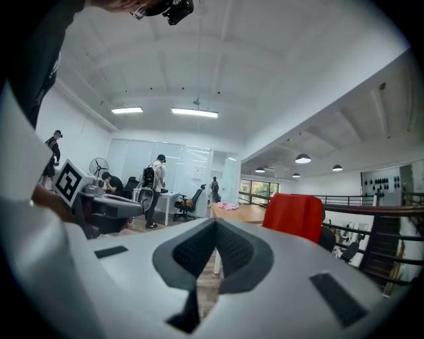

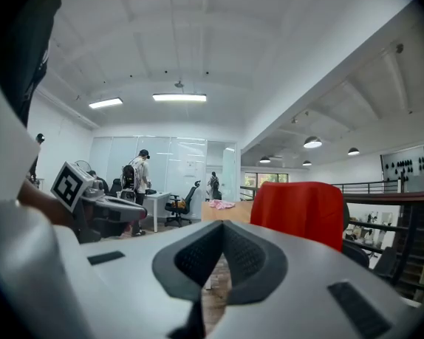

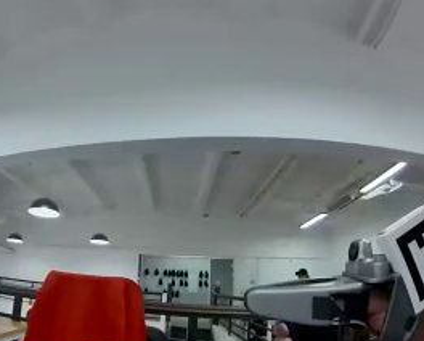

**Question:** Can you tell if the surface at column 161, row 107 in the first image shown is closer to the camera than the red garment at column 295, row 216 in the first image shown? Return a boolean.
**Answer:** False

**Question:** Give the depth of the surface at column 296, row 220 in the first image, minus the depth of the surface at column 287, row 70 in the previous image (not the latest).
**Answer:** -81 centimetres

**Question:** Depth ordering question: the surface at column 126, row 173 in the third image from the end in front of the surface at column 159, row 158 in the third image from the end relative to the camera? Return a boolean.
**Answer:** False

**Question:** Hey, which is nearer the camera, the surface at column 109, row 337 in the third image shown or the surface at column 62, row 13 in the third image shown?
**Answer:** The surface at column 109, row 337 in the third image shown

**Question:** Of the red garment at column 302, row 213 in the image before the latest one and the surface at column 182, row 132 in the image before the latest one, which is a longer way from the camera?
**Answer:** The surface at column 182, row 132 in the image before the latest one

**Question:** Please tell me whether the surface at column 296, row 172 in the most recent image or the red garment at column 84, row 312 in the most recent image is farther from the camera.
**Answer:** The surface at column 296, row 172 in the most recent image

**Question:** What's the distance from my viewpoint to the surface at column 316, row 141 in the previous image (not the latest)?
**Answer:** 223 centimetres

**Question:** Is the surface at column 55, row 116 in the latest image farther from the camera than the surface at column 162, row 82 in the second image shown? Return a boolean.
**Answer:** False

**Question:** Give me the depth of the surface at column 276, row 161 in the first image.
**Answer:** 592 centimetres

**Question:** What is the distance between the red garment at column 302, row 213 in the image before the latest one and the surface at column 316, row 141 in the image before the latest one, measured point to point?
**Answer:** 344 centimetres

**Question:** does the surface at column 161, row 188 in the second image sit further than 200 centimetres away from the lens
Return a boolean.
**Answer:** True

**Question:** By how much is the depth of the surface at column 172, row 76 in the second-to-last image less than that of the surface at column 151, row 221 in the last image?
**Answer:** 515 centimetres

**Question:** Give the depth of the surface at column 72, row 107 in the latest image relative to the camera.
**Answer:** 201 centimetres

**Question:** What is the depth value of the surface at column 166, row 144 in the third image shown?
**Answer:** 198 centimetres

